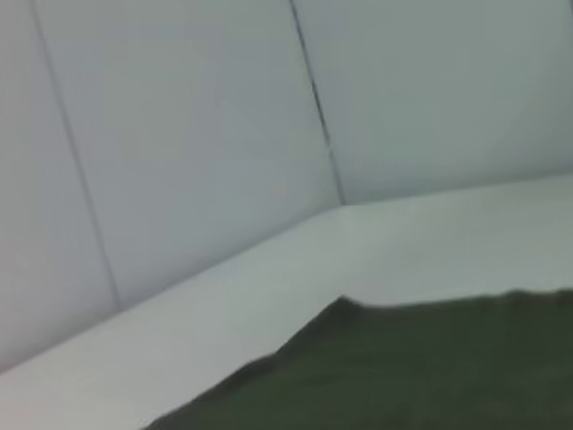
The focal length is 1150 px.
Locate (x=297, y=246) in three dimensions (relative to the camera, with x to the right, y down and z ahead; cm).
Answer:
(1.3, 3.6, 133.1)

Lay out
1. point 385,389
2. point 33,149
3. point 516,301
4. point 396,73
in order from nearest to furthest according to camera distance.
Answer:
1. point 385,389
2. point 516,301
3. point 33,149
4. point 396,73

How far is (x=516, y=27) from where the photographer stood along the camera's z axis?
4.177ft

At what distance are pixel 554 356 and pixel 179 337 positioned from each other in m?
0.428

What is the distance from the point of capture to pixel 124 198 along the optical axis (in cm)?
127.1

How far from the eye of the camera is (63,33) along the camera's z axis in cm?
122.4

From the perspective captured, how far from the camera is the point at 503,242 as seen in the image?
3.493 feet

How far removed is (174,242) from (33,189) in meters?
0.196

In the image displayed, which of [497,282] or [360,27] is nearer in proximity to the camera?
[497,282]

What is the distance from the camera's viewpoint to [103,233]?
124.6 centimetres

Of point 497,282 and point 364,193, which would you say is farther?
point 364,193

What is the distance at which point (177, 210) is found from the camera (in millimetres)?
1328

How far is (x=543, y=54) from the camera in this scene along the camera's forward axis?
49.68 inches

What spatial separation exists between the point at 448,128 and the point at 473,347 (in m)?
0.632

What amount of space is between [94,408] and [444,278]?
1.007 feet

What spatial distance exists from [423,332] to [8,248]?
48.6 centimetres

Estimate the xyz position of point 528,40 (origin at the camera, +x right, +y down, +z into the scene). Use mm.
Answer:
(270, -195, 1268)

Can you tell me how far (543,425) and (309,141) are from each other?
2.987 ft

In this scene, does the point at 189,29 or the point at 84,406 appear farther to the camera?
the point at 189,29

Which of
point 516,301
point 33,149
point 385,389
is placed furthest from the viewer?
point 33,149

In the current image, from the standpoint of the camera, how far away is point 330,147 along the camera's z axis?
59.48 inches

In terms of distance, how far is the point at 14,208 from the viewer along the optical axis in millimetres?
1164

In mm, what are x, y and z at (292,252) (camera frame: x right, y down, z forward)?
(7, 42, 1303)
